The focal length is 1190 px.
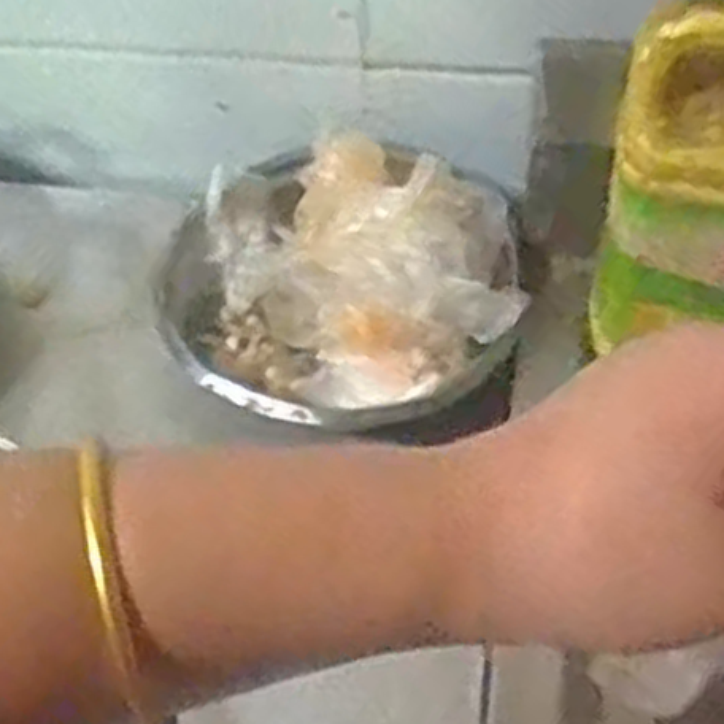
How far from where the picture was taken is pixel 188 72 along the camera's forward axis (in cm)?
72.9

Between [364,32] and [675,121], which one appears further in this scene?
[364,32]

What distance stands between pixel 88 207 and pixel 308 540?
1.897ft

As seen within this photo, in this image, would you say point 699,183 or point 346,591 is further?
point 699,183

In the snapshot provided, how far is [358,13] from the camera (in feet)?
2.24

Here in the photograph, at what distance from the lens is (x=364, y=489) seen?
0.819 feet

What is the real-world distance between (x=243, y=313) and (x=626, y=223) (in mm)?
238

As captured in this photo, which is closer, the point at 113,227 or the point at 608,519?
the point at 608,519

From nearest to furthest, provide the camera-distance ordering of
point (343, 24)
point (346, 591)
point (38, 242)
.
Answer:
point (346, 591) → point (343, 24) → point (38, 242)

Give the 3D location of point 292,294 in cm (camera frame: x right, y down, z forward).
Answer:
(-3.8, -3.6, 65.9)

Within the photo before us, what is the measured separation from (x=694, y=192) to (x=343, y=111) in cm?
27.3

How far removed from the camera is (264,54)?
0.71 meters

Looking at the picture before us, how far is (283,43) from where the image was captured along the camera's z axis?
702mm

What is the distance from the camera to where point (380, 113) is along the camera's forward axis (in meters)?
0.73

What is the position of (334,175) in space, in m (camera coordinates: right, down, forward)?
(-0.015, -0.101, 0.663)

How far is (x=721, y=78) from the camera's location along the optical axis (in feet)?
1.63

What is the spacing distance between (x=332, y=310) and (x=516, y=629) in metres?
0.39

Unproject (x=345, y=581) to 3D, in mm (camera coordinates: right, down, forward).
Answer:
(-4, 46, 249)

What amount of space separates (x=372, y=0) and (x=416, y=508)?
48.3 centimetres

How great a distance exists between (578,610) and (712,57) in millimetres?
306

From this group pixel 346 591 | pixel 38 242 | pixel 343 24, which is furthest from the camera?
pixel 38 242

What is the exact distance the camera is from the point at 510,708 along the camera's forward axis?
537 mm

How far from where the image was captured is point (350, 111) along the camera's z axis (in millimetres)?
738
